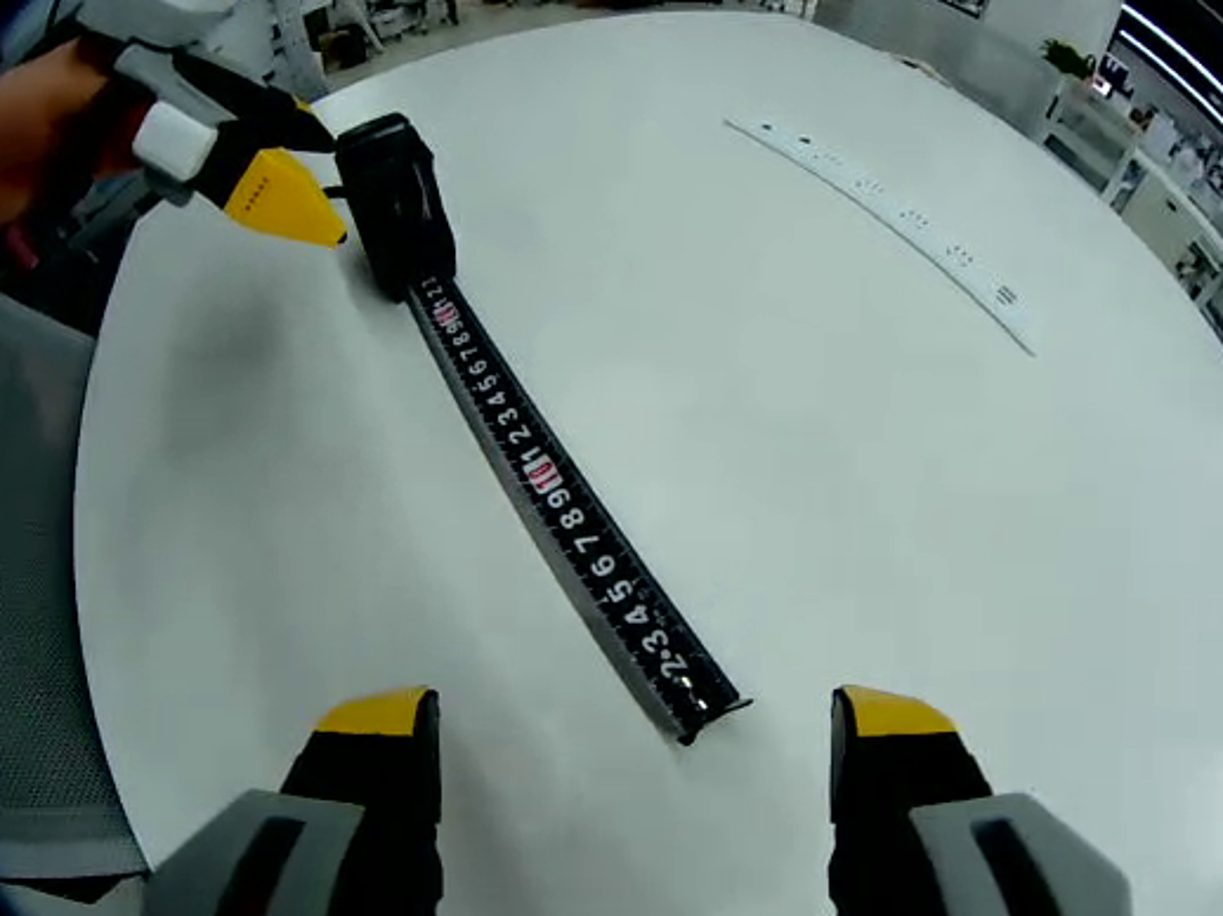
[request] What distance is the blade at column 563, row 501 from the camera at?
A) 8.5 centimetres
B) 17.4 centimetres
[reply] B
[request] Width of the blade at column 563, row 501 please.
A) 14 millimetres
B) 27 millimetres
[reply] B
